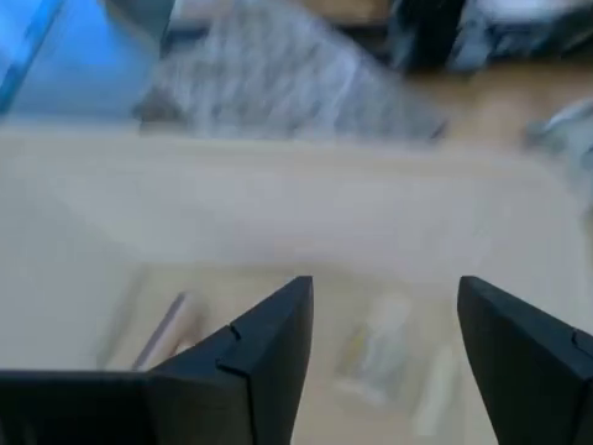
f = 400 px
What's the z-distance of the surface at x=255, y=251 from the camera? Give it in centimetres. 37.0
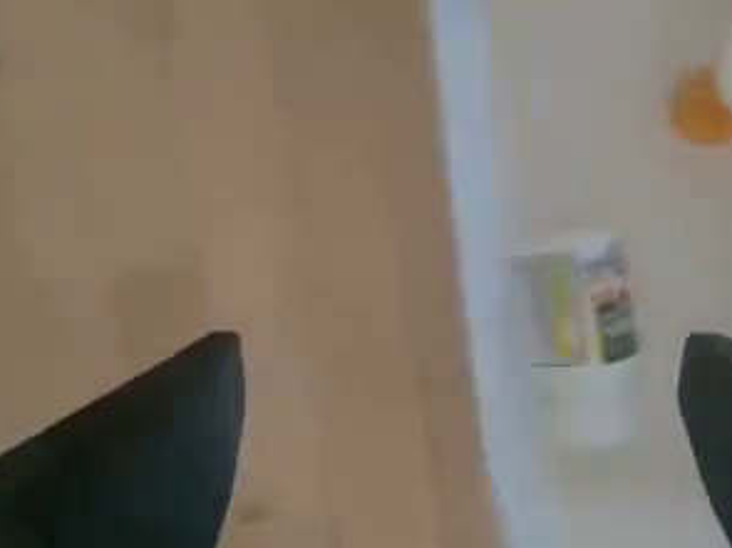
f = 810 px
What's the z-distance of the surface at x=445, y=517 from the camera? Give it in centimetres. 38.2
